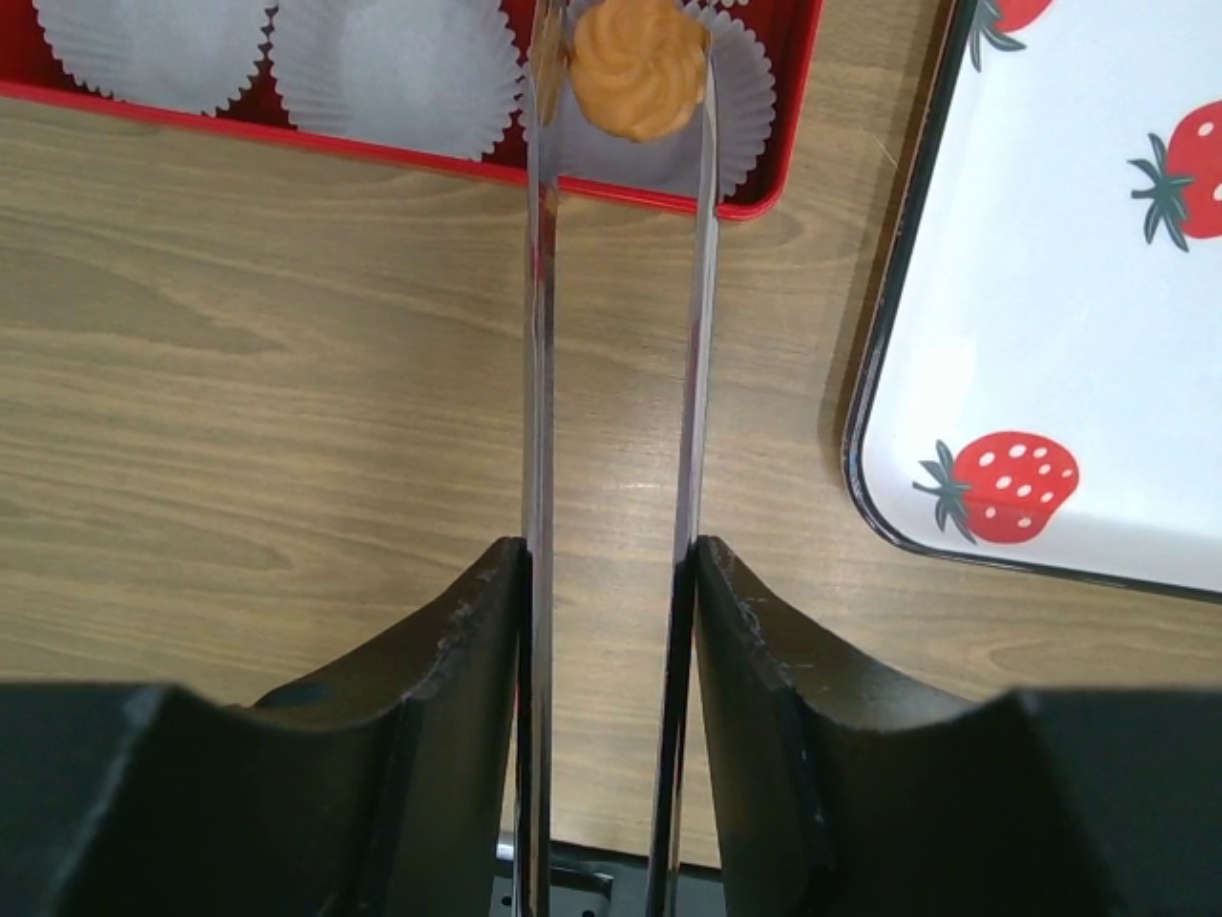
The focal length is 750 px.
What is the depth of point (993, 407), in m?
0.289
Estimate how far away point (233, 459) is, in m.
0.308
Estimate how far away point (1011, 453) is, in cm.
29.5
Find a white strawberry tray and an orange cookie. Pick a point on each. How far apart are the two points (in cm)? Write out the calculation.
White strawberry tray: at (1037, 411), depth ≈ 29.0 cm
Orange cookie: at (638, 52), depth ≈ 21.0 cm
Difference across the image ≈ 18.5 cm
Depth difference = 29.0 − 21.0 = 8.0 cm
Distance = √(difference across the image² + depth difference²) = √(18.5² + 8.0²) = 20.2 cm
